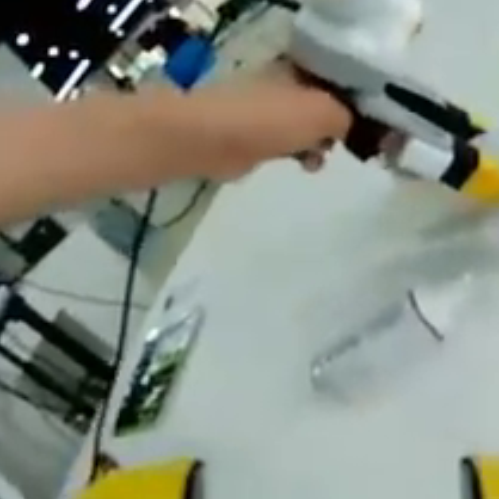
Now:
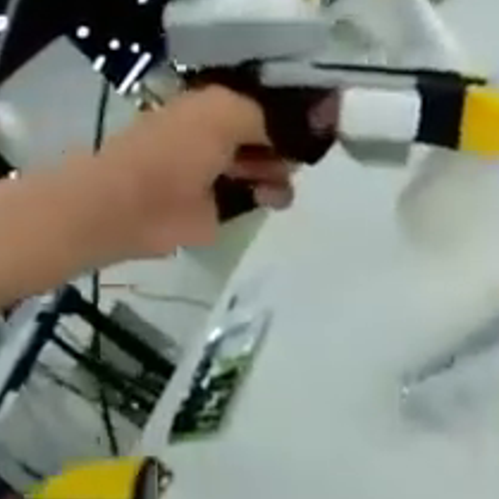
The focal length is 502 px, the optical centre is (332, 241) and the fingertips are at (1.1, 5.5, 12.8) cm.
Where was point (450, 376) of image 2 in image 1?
[354, 357]
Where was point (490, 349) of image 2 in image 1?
[388, 331]
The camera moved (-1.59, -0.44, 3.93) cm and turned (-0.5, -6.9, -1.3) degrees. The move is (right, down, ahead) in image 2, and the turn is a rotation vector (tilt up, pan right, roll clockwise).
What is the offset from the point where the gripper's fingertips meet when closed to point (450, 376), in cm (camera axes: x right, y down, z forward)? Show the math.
Same point in image 1: (354, 357)
Lens distortion: too large to triangulate
Estimated depth ≈ 25.3 cm
Right of the camera ≈ 6.2 cm
Down from the camera ≈ 7.1 cm
Offset = (right, down, depth) - fingertips = (6.2, 7.1, 25.3) - (1.1, 5.5, 12.8) = (5.1, 1.6, 12.5) cm
Between the fingers? no
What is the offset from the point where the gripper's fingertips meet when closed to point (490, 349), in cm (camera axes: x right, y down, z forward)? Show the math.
Same point in image 1: (388, 331)
Lens distortion: too large to triangulate
Estimated depth ≈ 24.5 cm
Right of the camera ≈ 8.1 cm
Down from the camera ≈ 5.6 cm
Offset = (right, down, depth) - fingertips = (8.1, 5.6, 24.5) - (1.1, 5.5, 12.8) = (7.0, 0.1, 11.7) cm
Between the fingers? no
